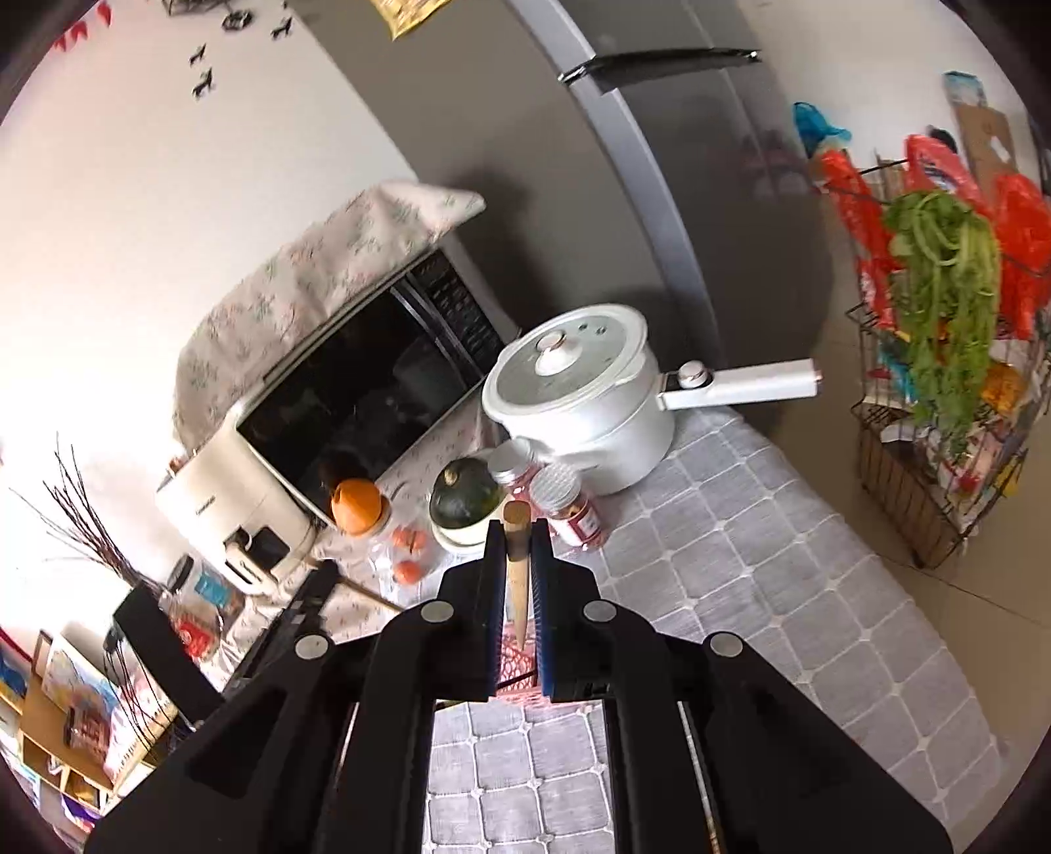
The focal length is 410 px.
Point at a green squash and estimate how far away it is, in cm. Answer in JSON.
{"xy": [465, 493], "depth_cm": 56.6}
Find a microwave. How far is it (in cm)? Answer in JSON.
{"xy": [359, 393], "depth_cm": 61.4}
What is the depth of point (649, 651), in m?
0.065
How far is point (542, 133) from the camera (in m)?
0.497
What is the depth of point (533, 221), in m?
0.685
